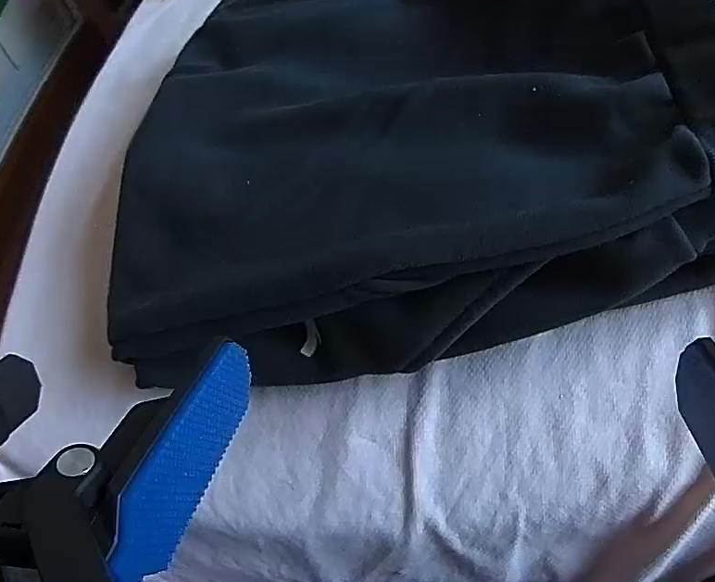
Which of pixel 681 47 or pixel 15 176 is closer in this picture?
pixel 681 47

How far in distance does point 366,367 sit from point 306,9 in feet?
0.663

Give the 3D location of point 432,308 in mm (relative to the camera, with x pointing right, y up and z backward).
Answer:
(26, -6, -200)

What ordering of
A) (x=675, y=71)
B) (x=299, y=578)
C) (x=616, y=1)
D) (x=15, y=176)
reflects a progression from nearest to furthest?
1. (x=675, y=71)
2. (x=616, y=1)
3. (x=299, y=578)
4. (x=15, y=176)

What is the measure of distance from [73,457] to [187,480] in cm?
2.1

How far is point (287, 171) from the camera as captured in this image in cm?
24.5

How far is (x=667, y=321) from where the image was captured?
215 mm

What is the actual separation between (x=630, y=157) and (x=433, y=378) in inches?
4.78

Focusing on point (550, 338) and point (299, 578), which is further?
point (299, 578)

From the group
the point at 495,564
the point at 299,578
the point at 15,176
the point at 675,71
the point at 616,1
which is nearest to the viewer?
the point at 675,71

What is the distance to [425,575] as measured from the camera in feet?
0.817

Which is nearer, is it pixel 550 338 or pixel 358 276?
pixel 358 276

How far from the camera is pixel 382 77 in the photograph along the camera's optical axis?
269 millimetres

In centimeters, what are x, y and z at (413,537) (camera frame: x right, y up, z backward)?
(2.0, -10.7, -23.0)

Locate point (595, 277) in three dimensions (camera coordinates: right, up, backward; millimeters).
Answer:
(82, 3, -186)

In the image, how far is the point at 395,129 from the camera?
0.237m

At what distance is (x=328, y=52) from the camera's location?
11.16 inches

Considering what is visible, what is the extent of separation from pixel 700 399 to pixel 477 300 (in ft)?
0.347

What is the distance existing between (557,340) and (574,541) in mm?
90

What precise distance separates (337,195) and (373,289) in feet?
0.162

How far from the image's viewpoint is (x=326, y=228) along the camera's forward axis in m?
0.217

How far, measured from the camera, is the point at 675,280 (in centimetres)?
20.8

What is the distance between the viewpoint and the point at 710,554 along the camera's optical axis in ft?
0.655
